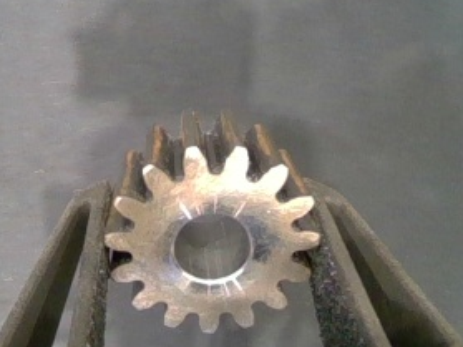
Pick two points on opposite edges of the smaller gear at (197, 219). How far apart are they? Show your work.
Physical size ≈ 3.5 cm
Opposite edges: (121, 193), (294, 254)
Size in the image = sqrt((294 - 121)^2 + (254 - 193)^2) = 183 px
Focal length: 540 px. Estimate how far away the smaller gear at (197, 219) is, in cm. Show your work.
Distance = focal length * physical size / size in the image = 540 * 3.5 / 183 = 10.3 cm
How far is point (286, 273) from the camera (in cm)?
10.7
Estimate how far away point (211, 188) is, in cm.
9.9
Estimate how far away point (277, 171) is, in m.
0.099
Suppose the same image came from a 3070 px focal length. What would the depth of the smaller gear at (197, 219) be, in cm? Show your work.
Distance = focal length * physical size / size in the image = 3070 * 3.5 / 183 = 58.7 cm
